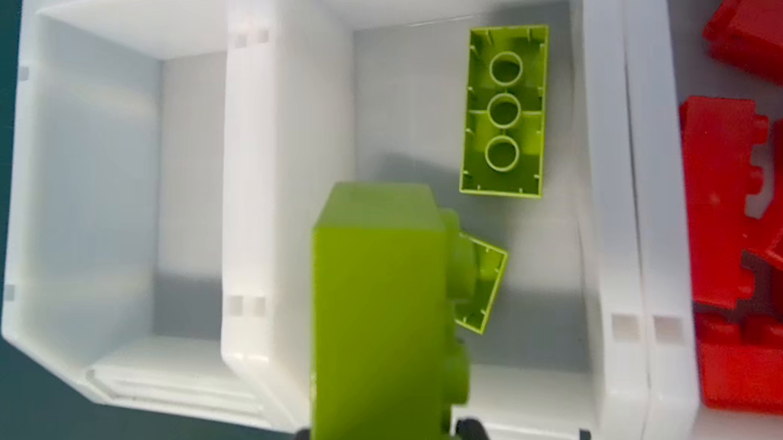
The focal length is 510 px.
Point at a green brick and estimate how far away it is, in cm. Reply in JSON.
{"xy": [374, 340], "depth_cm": 7.3}
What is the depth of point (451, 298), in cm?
7.5
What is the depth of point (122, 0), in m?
0.21
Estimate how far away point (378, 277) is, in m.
0.07
